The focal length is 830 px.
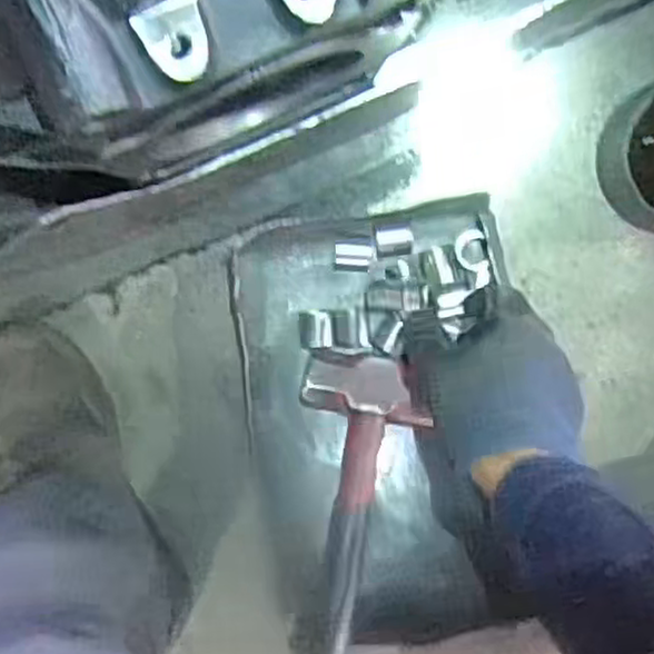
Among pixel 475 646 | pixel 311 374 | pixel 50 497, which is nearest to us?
pixel 50 497

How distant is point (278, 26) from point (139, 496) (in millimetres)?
422

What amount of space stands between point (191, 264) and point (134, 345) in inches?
3.04

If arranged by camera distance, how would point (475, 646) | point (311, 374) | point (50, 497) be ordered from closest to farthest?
point (50, 497) < point (311, 374) < point (475, 646)

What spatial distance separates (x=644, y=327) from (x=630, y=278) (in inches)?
1.51

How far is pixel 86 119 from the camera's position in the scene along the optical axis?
0.954 ft

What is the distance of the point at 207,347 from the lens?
627mm

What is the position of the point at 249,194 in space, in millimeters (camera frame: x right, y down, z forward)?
(-56, -96, 595)

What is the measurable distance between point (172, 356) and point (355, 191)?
0.186 metres

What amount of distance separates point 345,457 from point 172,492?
0.141 metres

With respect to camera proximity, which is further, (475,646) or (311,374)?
(475,646)

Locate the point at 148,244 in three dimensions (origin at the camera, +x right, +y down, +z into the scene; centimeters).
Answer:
(-13.2, -6.1, 61.2)

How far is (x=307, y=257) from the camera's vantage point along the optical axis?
611 millimetres

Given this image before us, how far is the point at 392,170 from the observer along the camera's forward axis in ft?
2.023

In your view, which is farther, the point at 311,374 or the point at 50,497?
the point at 311,374

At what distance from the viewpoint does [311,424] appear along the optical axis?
613mm

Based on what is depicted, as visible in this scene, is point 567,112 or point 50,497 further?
point 567,112

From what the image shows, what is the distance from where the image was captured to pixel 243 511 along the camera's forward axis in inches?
24.67

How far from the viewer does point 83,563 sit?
0.510 metres

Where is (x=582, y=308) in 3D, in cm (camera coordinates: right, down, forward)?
(19.2, -1.4, 62.5)

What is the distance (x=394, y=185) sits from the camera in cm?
61.9

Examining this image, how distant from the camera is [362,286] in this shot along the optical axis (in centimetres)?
61.4

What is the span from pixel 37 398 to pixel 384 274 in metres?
0.264
